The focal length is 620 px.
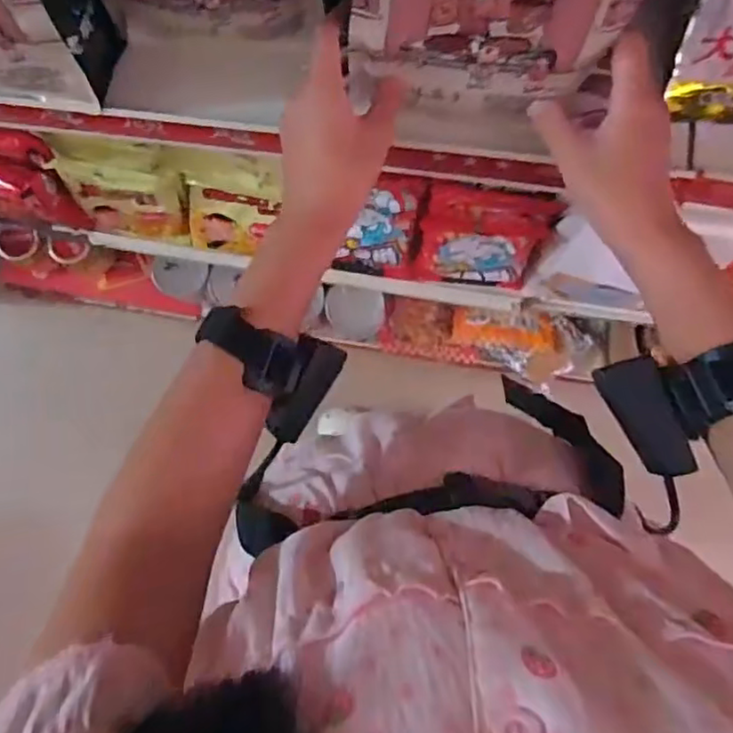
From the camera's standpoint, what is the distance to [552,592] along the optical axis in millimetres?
282

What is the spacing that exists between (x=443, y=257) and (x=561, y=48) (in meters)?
0.362

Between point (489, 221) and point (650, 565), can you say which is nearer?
point (650, 565)

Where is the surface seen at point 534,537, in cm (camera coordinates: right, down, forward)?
(8.2, 8.3, 33.4)

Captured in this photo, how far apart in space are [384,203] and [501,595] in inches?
20.26

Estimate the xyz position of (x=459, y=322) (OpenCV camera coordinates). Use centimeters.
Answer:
(16.7, -8.6, 116.2)

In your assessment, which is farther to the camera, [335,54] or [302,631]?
[335,54]

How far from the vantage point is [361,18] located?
36.3cm

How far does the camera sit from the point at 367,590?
0.860 feet

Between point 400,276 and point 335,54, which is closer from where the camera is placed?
point 335,54

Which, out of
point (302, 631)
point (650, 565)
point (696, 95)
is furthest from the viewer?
point (696, 95)

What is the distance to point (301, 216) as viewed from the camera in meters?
0.380

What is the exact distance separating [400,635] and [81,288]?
115.8 centimetres

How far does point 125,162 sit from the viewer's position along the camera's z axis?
65.1 cm

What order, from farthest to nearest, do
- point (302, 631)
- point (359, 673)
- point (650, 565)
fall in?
point (650, 565) > point (302, 631) > point (359, 673)

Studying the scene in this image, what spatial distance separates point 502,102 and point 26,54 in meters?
0.339

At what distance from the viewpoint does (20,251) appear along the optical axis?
1117mm

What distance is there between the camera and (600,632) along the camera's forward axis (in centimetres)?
25.5

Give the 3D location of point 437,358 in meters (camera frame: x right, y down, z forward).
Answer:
(0.131, -0.022, 1.209)

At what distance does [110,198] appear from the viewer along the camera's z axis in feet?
2.355

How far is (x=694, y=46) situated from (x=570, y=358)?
79.0 cm

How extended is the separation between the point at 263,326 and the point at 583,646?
219 mm

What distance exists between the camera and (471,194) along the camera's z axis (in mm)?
664
